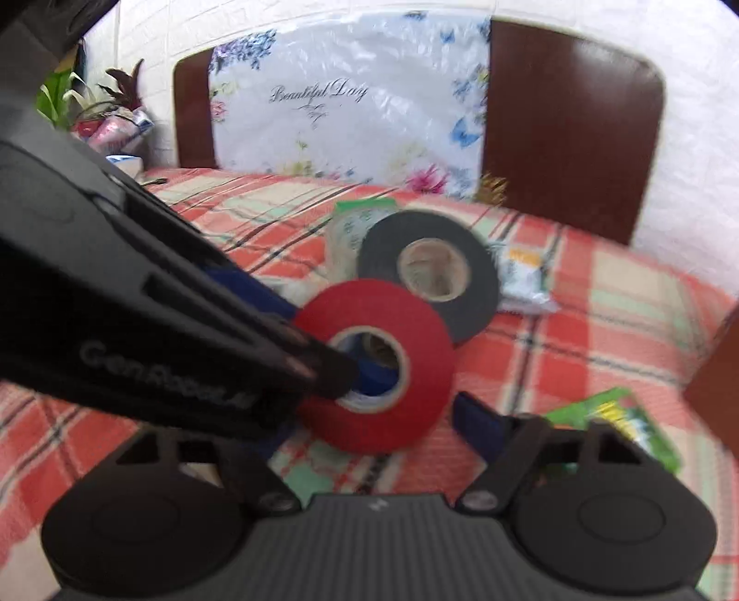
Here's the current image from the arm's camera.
What's the camera depth reading for the white floral plastic sheet seen at column 351, row 107?
From the lens, the white floral plastic sheet seen at column 351, row 107 is about 15 inches away.

What's the camera depth reading for point column 160, row 444?
From the lens, point column 160, row 444 is about 3 inches away.

What's the camera depth reading for point column 414, row 185?
From the lens, point column 414, row 185 is about 16 inches away.

What's the camera depth reading for point column 483, row 39?
From the lens, point column 483, row 39 is about 11 inches away.

What's the camera depth reading for point column 534, row 142?
From the lens, point column 534, row 142 is about 12 inches away.

What's the camera depth reading for point column 463, row 422?
From the lens, point column 463, row 422 is about 5 inches away.

